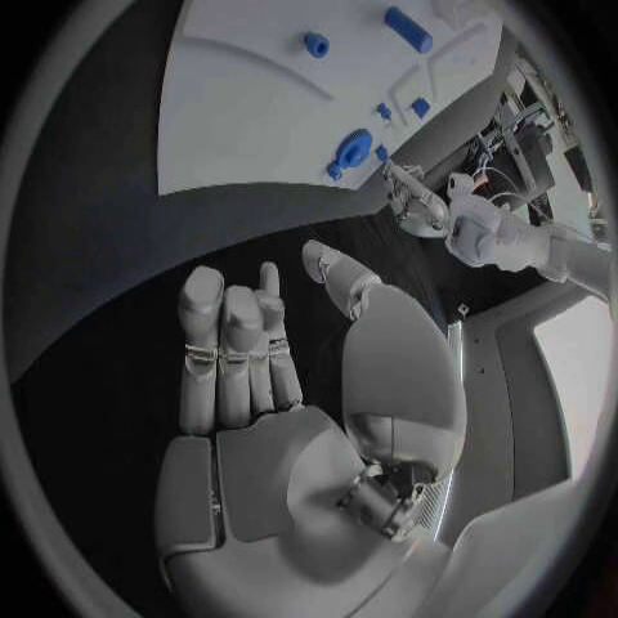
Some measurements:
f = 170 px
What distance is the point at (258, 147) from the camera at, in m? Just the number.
0.143
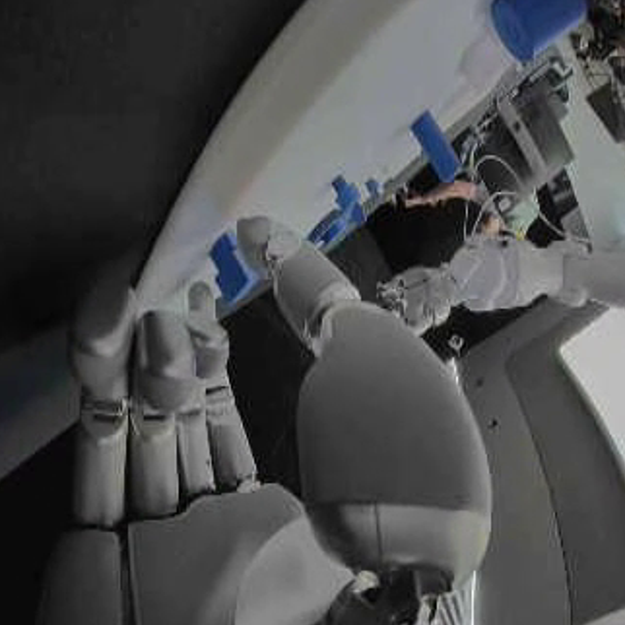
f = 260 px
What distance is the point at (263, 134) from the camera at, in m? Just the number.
0.068
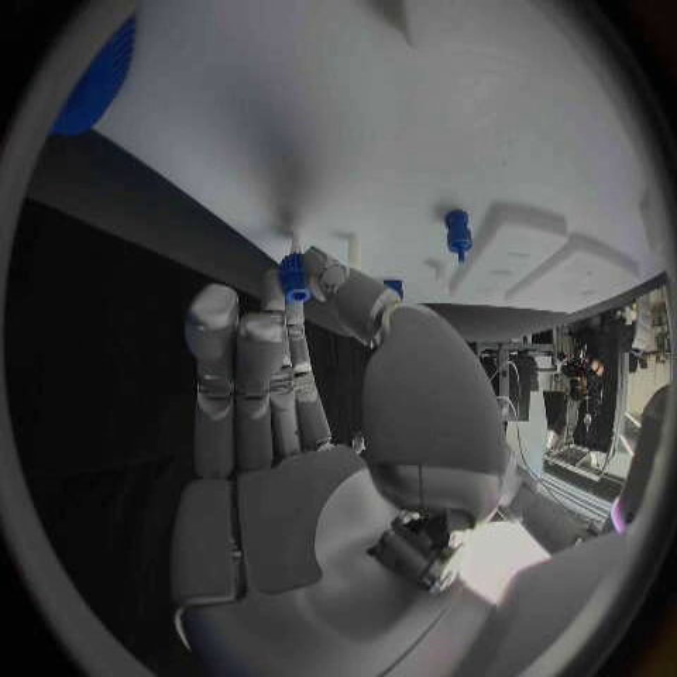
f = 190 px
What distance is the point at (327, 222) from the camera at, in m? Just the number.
0.110
